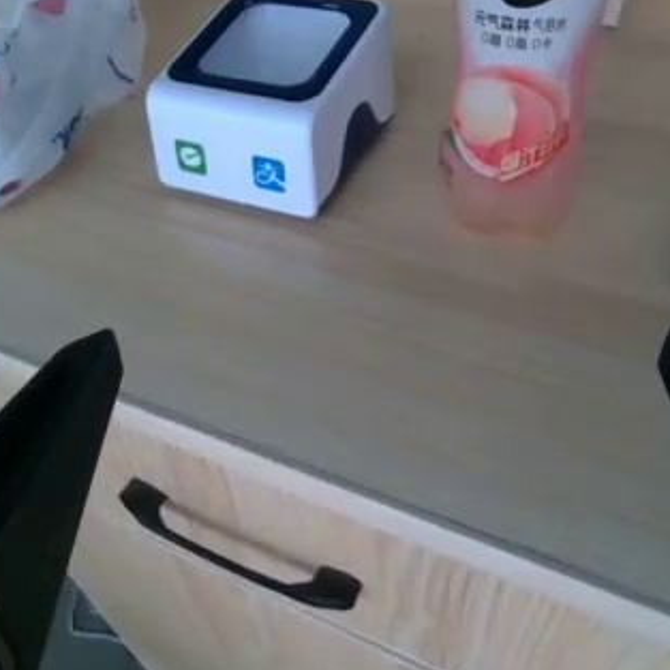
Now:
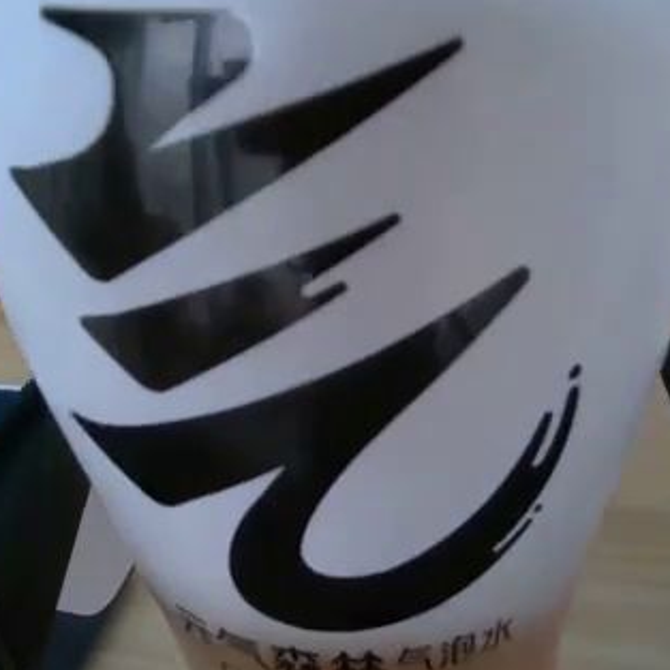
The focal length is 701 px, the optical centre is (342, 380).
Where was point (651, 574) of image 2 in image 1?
[659, 155]
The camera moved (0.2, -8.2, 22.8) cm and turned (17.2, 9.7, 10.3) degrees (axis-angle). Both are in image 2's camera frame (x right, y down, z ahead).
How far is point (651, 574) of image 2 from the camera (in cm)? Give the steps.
In image 1: (659, 155)
Lens distortion: small
With the camera's turn undone = (659, 155) rotated by (-17.2, -9.7, -10.3) degrees = (490, 341)
Parallax in y = 341 - 574 = -233 px
Pixels from centre = 341 - 380 = -39 px
Depth = (focal length * move down - pixels from centre * move ahead) / parallax = (701 * (-8.2) - (-39) * 22.8) / (-233) = (-5748.2 - (-889.2)) / (-233) = -4859 / (-233) = 20.9 cm
